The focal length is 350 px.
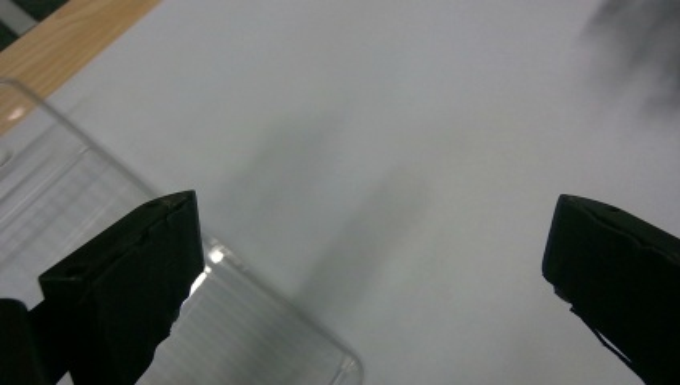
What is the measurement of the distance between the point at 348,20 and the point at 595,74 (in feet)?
0.705

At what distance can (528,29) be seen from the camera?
1.000 ft

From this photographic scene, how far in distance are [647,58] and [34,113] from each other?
50.6 cm

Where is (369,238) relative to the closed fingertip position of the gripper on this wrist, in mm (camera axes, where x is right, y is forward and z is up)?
(11, 129, -24)

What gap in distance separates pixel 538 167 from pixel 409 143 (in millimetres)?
99

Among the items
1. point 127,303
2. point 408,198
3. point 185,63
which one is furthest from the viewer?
point 185,63

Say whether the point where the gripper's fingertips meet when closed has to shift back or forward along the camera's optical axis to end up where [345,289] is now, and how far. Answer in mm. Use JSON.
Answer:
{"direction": "forward", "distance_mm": 118}

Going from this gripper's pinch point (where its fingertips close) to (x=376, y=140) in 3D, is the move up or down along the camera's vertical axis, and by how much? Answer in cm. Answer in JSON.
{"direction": "up", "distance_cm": 4.8}

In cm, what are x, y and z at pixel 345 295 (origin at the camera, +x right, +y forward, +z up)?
(0.4, 23.0, -6.8)

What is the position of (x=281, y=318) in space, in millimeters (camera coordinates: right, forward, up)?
(-38, 225, -81)

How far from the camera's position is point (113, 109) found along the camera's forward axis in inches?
10.69

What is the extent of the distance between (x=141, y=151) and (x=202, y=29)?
0.121 metres

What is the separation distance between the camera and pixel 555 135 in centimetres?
27.2

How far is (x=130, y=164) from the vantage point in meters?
0.258

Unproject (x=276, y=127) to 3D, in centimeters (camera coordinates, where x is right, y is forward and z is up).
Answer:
(-4.9, 26.9, 5.0)

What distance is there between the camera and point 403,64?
29.0cm

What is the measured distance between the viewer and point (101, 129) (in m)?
0.266

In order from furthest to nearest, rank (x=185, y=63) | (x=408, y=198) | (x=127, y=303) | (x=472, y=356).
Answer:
1. (x=185, y=63)
2. (x=408, y=198)
3. (x=472, y=356)
4. (x=127, y=303)

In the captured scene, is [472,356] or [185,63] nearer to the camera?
[472,356]

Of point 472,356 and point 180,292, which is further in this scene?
point 472,356

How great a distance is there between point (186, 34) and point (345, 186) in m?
0.194

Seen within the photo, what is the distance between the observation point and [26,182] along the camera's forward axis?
25.1 cm

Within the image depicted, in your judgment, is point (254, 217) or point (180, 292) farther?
point (254, 217)

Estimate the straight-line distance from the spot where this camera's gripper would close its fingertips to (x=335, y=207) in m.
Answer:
0.136

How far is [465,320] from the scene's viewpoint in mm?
227

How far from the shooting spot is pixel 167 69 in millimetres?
285

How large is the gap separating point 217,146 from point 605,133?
0.304 meters
